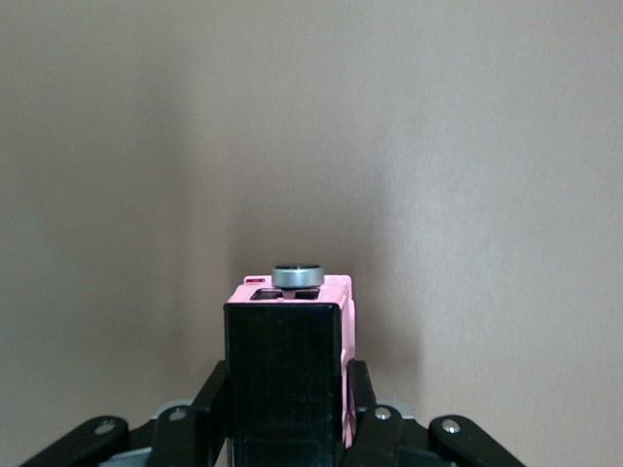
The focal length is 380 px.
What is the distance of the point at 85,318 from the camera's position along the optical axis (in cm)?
19.3

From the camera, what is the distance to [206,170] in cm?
18.5

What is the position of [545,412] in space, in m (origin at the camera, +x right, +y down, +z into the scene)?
(0.104, 0.079, 0.168)

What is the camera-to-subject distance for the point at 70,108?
193 millimetres

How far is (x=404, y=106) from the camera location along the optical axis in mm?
173

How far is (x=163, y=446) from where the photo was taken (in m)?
0.095

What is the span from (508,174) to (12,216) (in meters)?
0.249

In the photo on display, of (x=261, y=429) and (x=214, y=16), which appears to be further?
(x=214, y=16)

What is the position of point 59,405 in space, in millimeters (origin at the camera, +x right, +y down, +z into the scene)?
(-133, 88, 196)

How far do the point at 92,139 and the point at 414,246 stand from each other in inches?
6.67

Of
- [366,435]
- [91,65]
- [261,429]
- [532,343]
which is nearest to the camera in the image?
[366,435]

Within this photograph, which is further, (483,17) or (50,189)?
(50,189)

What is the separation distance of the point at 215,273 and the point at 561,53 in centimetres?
18.8

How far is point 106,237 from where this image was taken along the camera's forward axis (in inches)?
7.54

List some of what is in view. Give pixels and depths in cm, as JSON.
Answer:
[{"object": "small round grey knob", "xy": [299, 275], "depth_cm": 13.8}]

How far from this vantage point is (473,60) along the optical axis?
0.557 feet

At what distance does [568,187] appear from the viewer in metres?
0.166

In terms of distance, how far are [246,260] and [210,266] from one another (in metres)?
0.019
